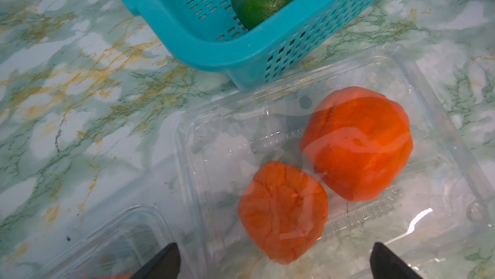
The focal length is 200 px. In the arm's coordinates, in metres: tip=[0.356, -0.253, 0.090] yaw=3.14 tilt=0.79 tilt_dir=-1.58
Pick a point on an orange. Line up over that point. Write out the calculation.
Orange: pixel (356, 142)
Spot straight below the gripper: (271, 242)
Offset right in the image: about 0.053 m
Offset up in the image: about 0.056 m
Image right, in the arm's axes = (cos(yaw), sin(yaw)) = (cos(3.14), sin(3.14)) = (-1.000, 0.002)
Image up, in the arm's axes = (-sin(yaw), cos(yaw)) = (-0.002, -1.000)
Move = offset right * image right + offset up * image up = 0.053 * (-1.000, 0.002) + 0.056 * (-0.002, -1.000) = (-0.053, -0.056) m
New position = tip + move = (0.356, -0.253) + (-0.053, -0.056) = (0.303, -0.309) m
Distance to move = sqrt((-0.053)^2 + (-0.056)^2) = 0.077 m
Lined up already (within 0.02 m)? 0.077 >= 0.02, so no
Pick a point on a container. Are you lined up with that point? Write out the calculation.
Container: pixel (429, 213)
Spot straight below the gripper: (271, 242)
Offset right in the image: about 0.139 m
Offset up in the image: about 0.015 m
Image right, in the arm's axes = (cos(yaw), sin(yaw)) = (cos(3.14), sin(3.14)) = (-1.000, 0.002)
Image up, in the arm's axes = (-sin(yaw), cos(yaw)) = (-0.002, -1.000)
Move = offset right * image right + offset up * image up = 0.139 * (-1.000, 0.002) + 0.015 * (-0.002, -1.000) = (-0.139, -0.015) m
New position = tip + move = (0.356, -0.253) + (-0.139, -0.015) = (0.217, -0.268) m
Distance to move = sqrt((-0.139)^2 + (-0.015)^2) = 0.140 m
Lined up (within 0.02 m)? 0.140 >= 0.02, so no
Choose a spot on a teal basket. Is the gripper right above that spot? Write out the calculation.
Teal basket: pixel (184, 7)
Spot straight below the gripper: (271, 242)
Offset right in the image: about -0.103 m
Offset up in the image: about 0.236 m
Image right, in the arm's axes = (cos(yaw), sin(yaw)) = (cos(3.14), sin(3.14)) = (-1.000, 0.002)
Image up, in the arm's axes = (-sin(yaw), cos(yaw)) = (-0.002, -1.000)
Move = offset right * image right + offset up * image up = -0.103 * (-1.000, 0.002) + 0.236 * (-0.002, -1.000) = (0.103, -0.236) m
New position = tip + move = (0.356, -0.253) + (0.103, -0.236) = (0.459, -0.489) m
Distance to move = sqrt(0.103^2 + (-0.236)^2) = 0.257 m
Lined up (within 0.02 m)? 0.257 >= 0.02, so no
